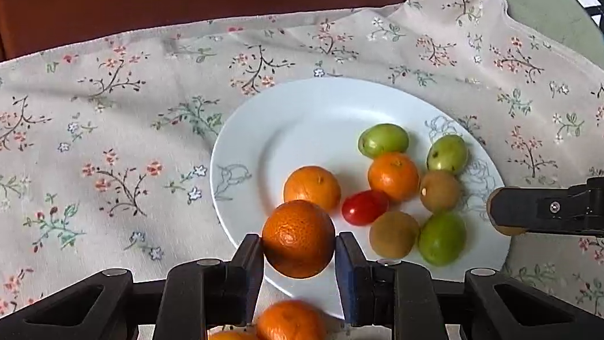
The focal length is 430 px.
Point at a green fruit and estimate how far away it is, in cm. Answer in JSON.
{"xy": [383, 138], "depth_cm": 28.5}
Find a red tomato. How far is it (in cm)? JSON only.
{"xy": [360, 209], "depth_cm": 24.6}
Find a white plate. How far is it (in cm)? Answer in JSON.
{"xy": [300, 123], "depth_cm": 31.2}
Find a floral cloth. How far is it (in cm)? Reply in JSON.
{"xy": [21, 178], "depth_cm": 24.0}
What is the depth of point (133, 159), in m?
0.27
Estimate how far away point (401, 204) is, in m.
0.27
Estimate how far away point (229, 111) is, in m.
0.32
